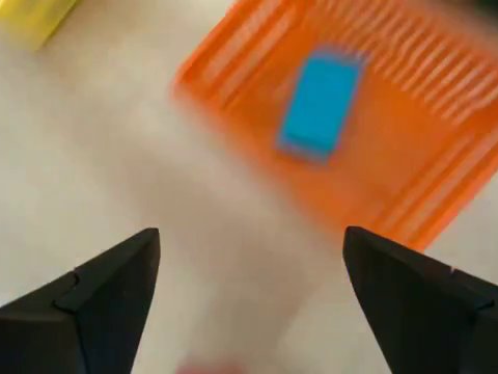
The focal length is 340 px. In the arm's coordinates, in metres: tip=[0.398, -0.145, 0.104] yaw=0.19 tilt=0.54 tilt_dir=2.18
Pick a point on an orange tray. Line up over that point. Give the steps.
Orange tray: at (451, 107)
Spot straight below the gripper: (281, 235)
Offset right in the image ≈ 0.103 m
Offset up in the image ≈ 0.075 m
Image right, in the arm's axes = (cos(yaw), sin(yaw)) = (cos(0.19), sin(0.19)) = (0.982, 0.189)
Image up, in the arm's axes = (-sin(yaw), cos(yaw)) = (-0.189, 0.982)
Move = offset right * image right + offset up * image up = 0.103 * (0.982, 0.189) + 0.075 * (-0.189, 0.982) = (0.087, 0.093) m
Goal = tip + move = (0.398, -0.145) + (0.087, 0.093) = (0.485, -0.052) m
Distance to move = sqrt(0.087^2 + 0.093^2) = 0.127 m
Already lined up (within 0.02 m)? 0.127 >= 0.02, so no
